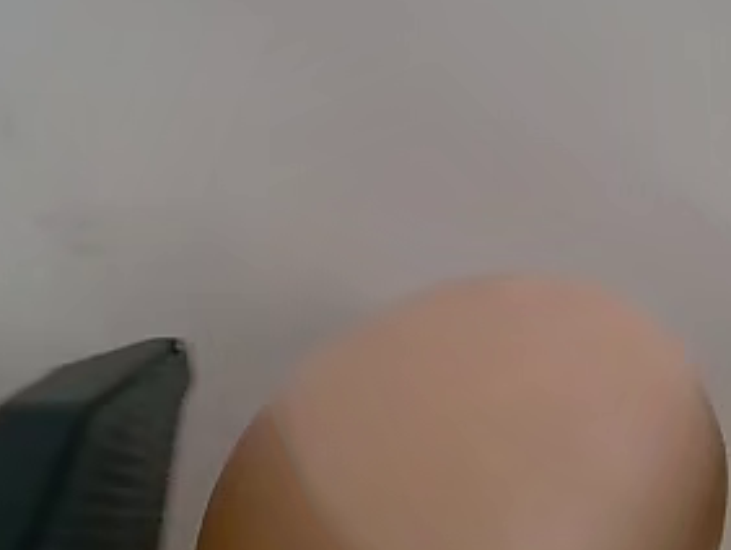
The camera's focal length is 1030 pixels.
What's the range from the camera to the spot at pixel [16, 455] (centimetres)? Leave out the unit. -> 6.9
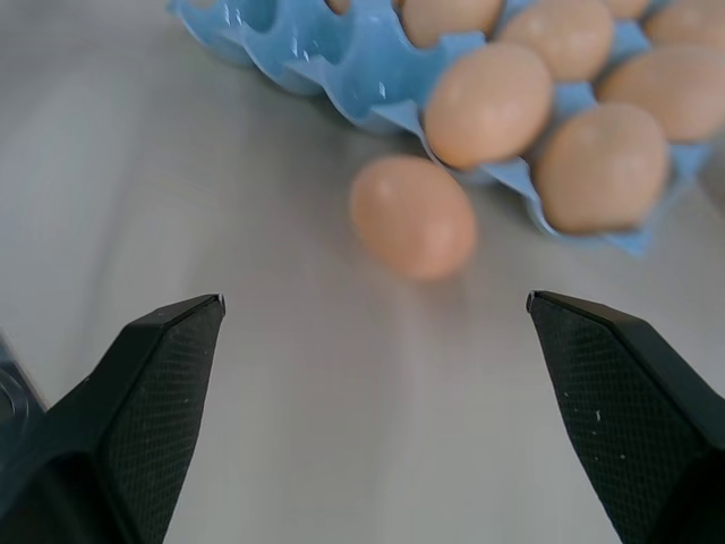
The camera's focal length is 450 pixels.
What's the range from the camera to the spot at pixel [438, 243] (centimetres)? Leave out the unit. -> 15.2
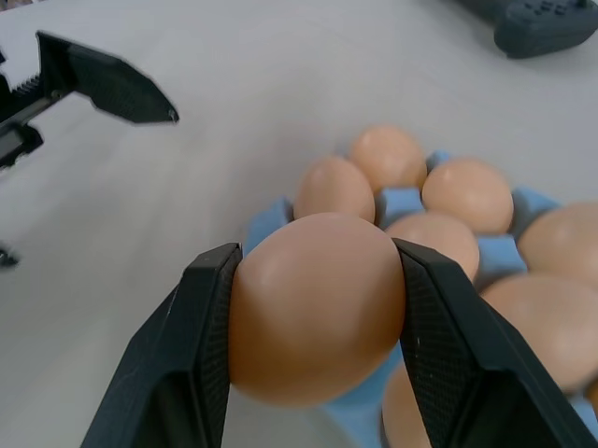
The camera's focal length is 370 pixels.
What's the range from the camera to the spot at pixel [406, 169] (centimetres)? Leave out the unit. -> 19.7
